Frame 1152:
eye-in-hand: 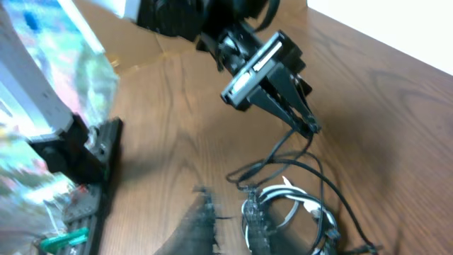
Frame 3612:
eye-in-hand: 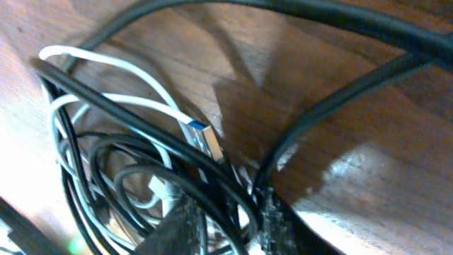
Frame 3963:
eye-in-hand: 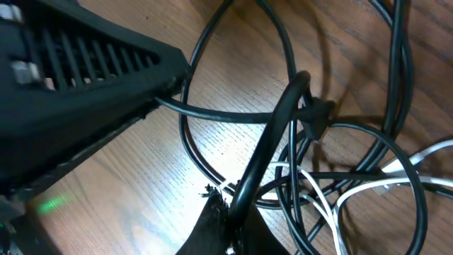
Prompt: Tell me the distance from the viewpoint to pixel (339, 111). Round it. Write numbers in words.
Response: Fifteen centimetres

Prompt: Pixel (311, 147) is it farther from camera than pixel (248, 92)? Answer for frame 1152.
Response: Yes

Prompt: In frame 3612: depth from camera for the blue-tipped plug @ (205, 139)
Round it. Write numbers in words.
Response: Nine centimetres

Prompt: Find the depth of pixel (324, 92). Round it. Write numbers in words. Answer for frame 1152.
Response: Fifty-two centimetres

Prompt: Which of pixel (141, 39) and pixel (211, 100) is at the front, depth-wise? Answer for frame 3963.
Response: Pixel (141, 39)

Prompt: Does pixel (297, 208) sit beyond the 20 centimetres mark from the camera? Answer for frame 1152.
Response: Yes

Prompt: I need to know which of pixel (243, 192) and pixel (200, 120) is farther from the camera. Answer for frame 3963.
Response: Pixel (200, 120)

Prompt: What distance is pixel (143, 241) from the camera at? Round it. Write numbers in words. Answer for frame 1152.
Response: Thirty-eight centimetres

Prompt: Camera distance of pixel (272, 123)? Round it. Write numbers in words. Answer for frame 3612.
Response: Eight centimetres

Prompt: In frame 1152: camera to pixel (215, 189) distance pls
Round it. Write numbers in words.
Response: Forty-two centimetres

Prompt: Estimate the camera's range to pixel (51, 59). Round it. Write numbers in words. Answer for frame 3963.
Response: Seven centimetres

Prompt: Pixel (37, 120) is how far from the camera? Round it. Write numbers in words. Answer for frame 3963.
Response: Six centimetres

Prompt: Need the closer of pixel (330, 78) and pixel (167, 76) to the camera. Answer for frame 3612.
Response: Pixel (330, 78)

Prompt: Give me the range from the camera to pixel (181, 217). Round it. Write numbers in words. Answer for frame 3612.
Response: Eight centimetres

